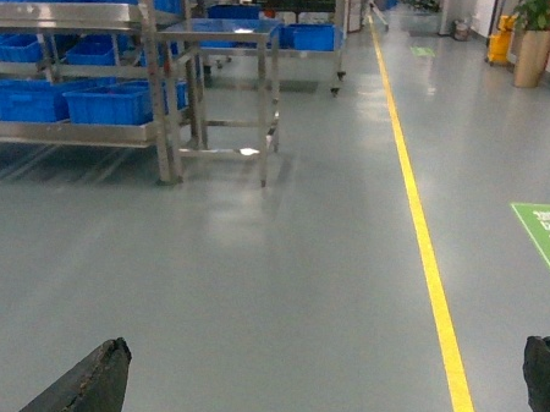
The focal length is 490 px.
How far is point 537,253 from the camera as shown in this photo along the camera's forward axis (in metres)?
1.996

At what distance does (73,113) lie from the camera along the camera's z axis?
7.895 ft

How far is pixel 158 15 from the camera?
2431mm

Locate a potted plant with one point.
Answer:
(540, 18)

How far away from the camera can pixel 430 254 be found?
6.513 feet

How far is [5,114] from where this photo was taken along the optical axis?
247.9 cm

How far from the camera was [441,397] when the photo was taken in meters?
1.308
